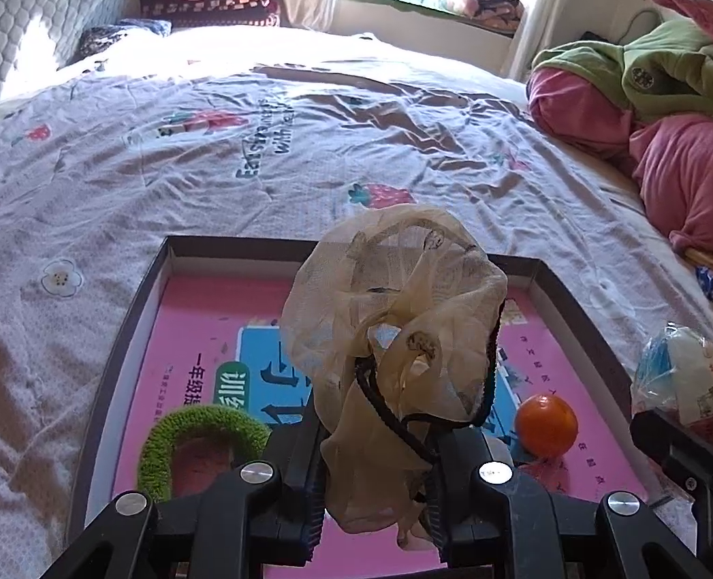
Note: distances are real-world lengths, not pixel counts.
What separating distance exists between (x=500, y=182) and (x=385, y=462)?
0.506 m

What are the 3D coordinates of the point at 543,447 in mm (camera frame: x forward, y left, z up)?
(201, -100, -87)

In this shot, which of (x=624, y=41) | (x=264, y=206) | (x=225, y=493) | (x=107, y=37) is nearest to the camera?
(x=225, y=493)

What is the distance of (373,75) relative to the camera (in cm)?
86.2

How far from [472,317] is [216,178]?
14.92 inches

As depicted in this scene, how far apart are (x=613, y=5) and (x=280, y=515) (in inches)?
148.58

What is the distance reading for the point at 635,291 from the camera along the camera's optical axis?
1.290 ft

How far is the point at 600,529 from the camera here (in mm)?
58

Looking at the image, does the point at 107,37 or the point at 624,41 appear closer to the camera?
the point at 107,37

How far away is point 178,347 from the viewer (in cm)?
24.2

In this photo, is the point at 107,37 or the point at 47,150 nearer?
the point at 47,150

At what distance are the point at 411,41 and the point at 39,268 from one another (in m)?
2.809

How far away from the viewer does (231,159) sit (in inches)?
17.35

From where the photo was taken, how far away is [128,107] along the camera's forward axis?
1.662 ft

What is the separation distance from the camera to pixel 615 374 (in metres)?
0.240

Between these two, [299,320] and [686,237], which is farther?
[686,237]

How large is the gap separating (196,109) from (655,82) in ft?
2.859

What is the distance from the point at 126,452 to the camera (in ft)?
0.581

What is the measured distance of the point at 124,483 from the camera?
0.164 metres

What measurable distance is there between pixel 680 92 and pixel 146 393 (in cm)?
97.6

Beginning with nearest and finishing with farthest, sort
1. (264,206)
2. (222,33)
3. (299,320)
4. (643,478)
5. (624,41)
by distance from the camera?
(299,320) → (643,478) → (264,206) → (222,33) → (624,41)

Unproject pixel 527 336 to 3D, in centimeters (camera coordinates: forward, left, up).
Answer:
(29.6, -12.8, -3.6)

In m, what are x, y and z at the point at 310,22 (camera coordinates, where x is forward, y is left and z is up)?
(2.129, 0.297, 1.578)
